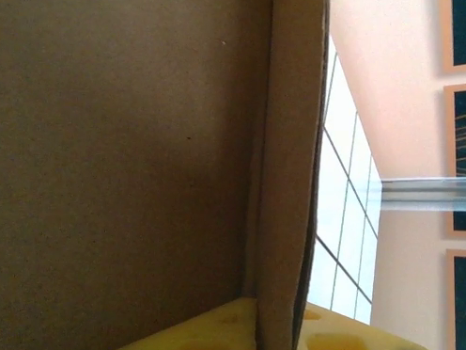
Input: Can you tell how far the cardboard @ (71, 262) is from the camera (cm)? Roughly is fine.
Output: 9
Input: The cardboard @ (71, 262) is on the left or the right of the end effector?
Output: left
